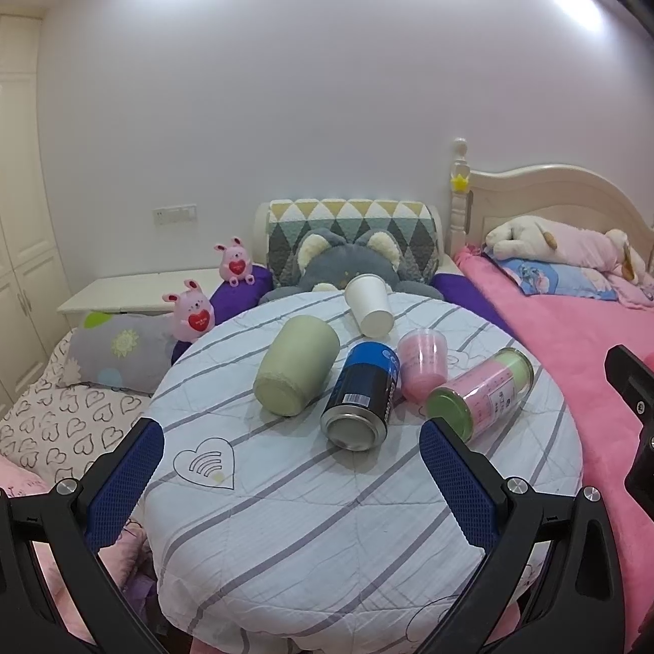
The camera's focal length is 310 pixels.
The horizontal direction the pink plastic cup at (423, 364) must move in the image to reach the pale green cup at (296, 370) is left.
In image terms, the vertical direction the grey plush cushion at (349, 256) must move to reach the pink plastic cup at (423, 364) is down.
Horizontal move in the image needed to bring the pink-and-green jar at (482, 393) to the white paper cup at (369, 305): left.
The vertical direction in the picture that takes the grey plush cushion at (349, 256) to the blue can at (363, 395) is down.
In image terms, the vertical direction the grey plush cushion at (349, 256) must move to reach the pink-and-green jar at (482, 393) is down.
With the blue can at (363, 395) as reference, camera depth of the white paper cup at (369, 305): farther.
